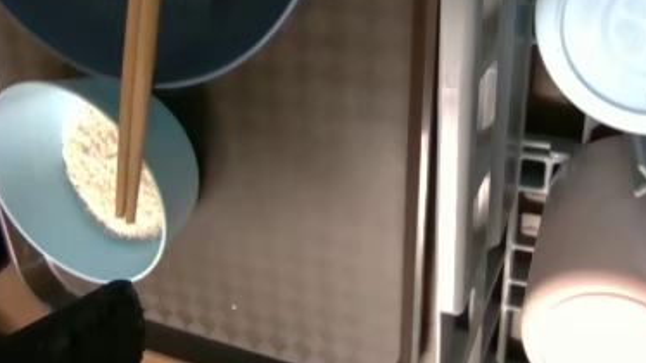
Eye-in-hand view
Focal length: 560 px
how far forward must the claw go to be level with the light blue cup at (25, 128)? approx. 8.1 inches
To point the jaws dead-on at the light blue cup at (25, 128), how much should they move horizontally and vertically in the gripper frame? 8.4 inches left, 2.4 inches down
